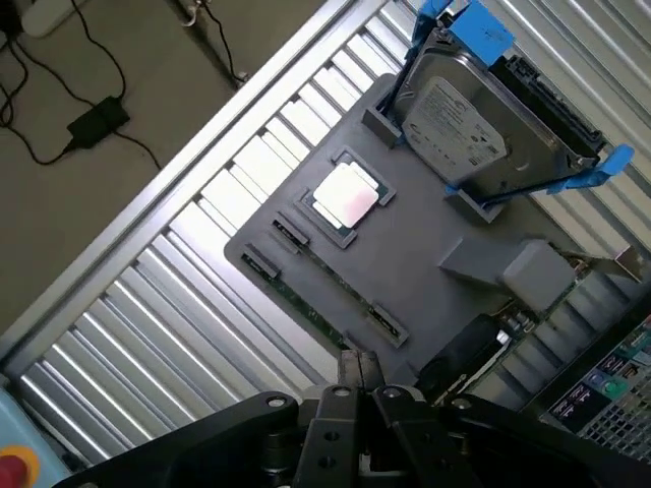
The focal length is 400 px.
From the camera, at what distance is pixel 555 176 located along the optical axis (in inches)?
8.11

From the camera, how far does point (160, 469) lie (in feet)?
0.25

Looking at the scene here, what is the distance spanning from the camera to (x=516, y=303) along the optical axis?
280 millimetres

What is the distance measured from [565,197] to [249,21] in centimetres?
113.2

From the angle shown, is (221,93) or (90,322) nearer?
(90,322)

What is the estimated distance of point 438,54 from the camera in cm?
19.5

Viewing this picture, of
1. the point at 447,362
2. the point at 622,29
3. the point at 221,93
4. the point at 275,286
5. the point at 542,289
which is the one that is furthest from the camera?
the point at 221,93

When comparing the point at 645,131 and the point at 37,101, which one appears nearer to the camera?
the point at 645,131

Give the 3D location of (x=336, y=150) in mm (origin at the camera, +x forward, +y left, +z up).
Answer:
(332, -10, 81)

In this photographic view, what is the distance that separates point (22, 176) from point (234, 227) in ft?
4.13

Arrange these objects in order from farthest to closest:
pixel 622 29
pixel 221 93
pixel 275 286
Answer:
pixel 221 93 > pixel 622 29 > pixel 275 286

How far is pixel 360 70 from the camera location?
0.34 m

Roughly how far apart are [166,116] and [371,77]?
1.05 meters

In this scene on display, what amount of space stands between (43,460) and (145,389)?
0.09 meters

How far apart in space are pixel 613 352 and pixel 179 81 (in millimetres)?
1262

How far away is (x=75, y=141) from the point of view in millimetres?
1222

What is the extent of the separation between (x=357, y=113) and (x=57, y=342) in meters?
0.33

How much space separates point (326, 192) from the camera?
0.32m

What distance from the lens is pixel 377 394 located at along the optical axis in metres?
0.11

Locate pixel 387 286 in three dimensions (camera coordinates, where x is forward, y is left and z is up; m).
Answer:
(0.334, -0.052, -0.031)

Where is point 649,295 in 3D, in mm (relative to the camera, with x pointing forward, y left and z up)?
(322, -265, -38)

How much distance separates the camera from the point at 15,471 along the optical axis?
0.30 m
